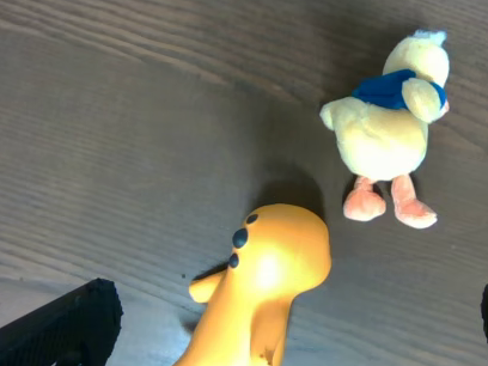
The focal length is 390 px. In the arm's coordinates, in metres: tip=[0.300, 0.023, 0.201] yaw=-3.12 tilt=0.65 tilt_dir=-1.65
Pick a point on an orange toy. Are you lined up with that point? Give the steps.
Orange toy: at (279, 264)
Where the gripper would land if lowered vertically: (276, 262)
Offset right in the image ≈ 0.002 m
Offset up in the image ≈ -0.001 m
Image right, in the arm's axes = (cos(yaw), sin(yaw)) = (cos(-3.12), sin(-3.12)) = (-1.000, -0.022)
Image up, in the arm's axes = (-sin(yaw), cos(yaw)) = (0.022, -1.000)
Move = offset right × image right + offset up × image up = 0.002 × (-1.000, -0.022) + (-0.001) × (0.022, -1.000) = (-0.002, 0.001) m
Target = tip + move = (0.300, 0.023) + (-0.002, 0.001) = (0.298, 0.024) m
Distance to move = √((-0.002)² + 0.001²) = 0.002 m
Lined up (within 0.02 m)? 0.002 < 0.02, so yes
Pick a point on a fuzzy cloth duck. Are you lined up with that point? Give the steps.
Fuzzy cloth duck: at (378, 120)
Where the gripper would land if lowered vertically: (276, 262)
Offset right in the image ≈ 0.066 m
Offset up in the image ≈ 0.094 m
Image right, in the arm's axes = (cos(yaw), sin(yaw)) = (cos(-3.12), sin(-3.12)) = (-1.000, -0.022)
Image up, in the arm's axes = (-sin(yaw), cos(yaw)) = (0.022, -1.000)
Move = offset right × image right + offset up × image up = 0.066 × (-1.000, -0.022) + 0.094 × (0.022, -1.000) = (-0.064, -0.095) m
Target = tip + move = (0.300, 0.023) + (-0.064, -0.095) = (0.236, -0.072) m
Distance to move = √((-0.064)² + (-0.095)²) = 0.115 m
Lined up (within 0.02 m)? 0.115 ≥ 0.02, so no
